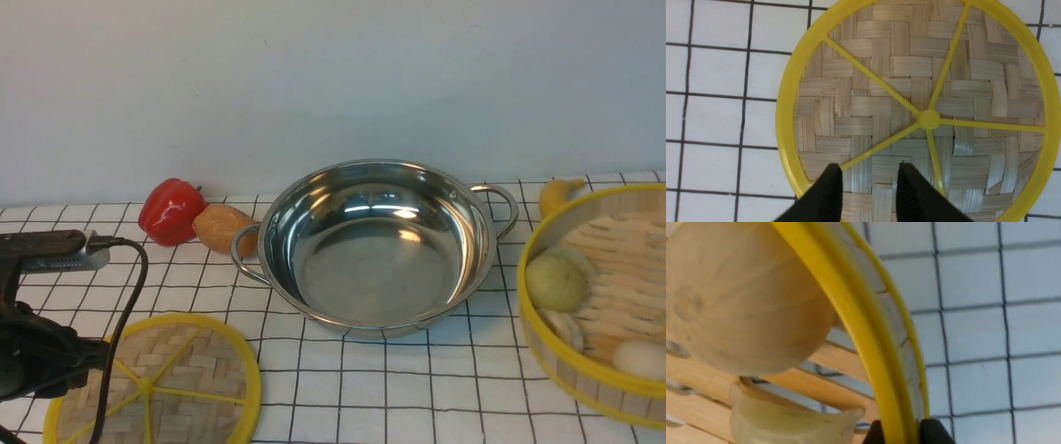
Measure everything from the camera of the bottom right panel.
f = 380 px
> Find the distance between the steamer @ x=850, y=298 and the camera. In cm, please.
7.0 cm
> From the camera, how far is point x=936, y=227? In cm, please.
24.1 cm
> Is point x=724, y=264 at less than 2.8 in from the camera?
no
